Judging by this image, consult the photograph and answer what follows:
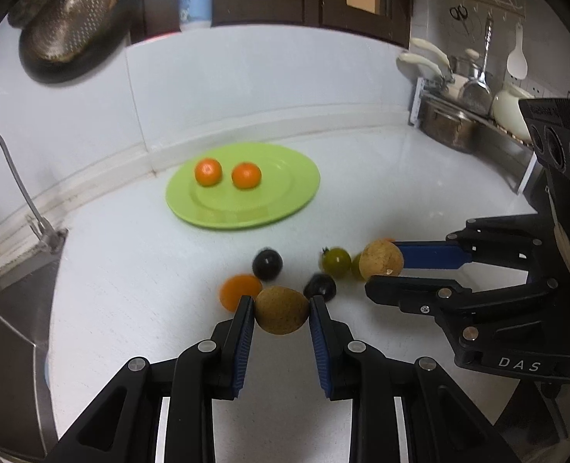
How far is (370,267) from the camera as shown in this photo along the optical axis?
13.0cm

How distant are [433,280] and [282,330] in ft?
0.264

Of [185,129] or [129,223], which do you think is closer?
[129,223]

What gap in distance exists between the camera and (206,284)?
8.43 inches

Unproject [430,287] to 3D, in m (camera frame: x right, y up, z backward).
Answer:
(0.072, -0.027, -0.099)

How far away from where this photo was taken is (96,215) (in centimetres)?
29.9

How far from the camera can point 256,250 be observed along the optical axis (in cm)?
24.6

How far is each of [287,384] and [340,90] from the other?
1.824 ft

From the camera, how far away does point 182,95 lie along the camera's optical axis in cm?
33.2

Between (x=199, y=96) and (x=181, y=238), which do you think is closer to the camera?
(x=181, y=238)

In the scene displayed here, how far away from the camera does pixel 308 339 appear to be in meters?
0.176

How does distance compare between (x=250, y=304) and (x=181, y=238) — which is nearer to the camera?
(x=250, y=304)

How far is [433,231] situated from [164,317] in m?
0.326

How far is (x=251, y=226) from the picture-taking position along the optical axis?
27.3 centimetres

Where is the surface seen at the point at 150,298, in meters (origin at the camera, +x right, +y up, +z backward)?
(-0.132, -0.065, -0.200)

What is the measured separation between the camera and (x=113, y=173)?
33.7 cm
